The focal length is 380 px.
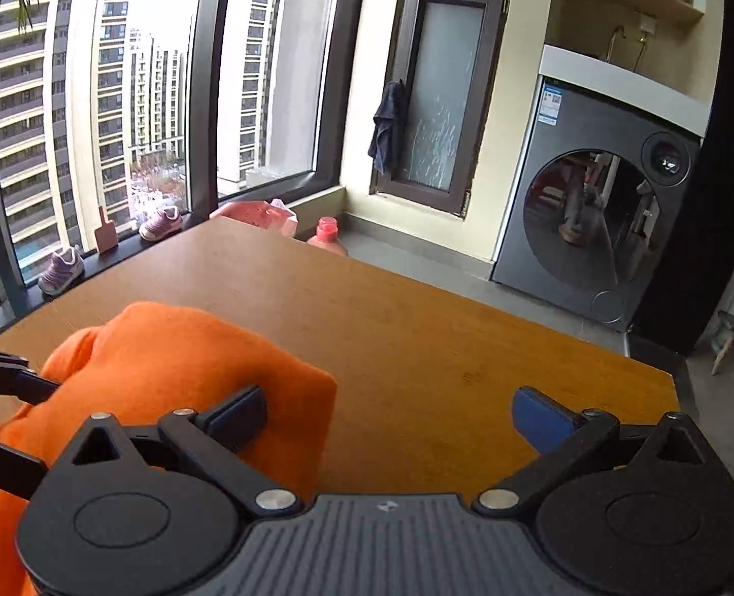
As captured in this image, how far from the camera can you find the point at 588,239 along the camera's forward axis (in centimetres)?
121.9

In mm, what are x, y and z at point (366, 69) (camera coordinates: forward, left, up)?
(1429, 13, 990)

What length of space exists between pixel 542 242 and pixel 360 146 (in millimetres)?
891

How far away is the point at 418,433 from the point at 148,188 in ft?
3.699

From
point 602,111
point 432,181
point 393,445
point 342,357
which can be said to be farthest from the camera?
point 432,181

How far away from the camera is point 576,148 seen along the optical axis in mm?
1100

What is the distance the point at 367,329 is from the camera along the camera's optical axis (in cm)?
33.7

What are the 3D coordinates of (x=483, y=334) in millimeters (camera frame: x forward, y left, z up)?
(348, -110, -35)

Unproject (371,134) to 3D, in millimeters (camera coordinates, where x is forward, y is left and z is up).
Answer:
(1568, -13, 724)

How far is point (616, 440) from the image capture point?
0.233 ft

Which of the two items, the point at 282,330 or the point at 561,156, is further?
the point at 561,156

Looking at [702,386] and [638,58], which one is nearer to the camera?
[702,386]

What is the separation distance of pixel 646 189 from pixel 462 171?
29.18 inches

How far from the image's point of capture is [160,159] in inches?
39.39

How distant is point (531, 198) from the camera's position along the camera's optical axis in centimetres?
127.1

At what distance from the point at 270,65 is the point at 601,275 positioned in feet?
5.621

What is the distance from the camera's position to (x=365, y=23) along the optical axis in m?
1.325

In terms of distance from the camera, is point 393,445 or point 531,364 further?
point 531,364

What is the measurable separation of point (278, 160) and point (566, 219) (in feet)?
4.433

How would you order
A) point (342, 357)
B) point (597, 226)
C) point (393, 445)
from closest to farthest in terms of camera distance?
1. point (393, 445)
2. point (342, 357)
3. point (597, 226)

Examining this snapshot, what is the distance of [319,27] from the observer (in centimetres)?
138.0

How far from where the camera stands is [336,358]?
302 mm

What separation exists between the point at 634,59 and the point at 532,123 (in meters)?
1.042
